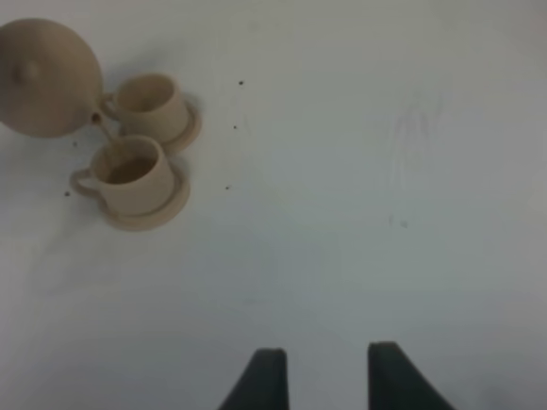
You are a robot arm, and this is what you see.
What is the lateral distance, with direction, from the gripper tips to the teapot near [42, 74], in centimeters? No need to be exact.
17 centimeters left, approximately.
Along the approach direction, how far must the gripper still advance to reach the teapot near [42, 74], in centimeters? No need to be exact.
Estimated 30 centimeters.
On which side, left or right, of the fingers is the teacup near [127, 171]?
Should be left.
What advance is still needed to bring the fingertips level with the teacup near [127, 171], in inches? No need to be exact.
The teacup near [127, 171]: 14 inches.
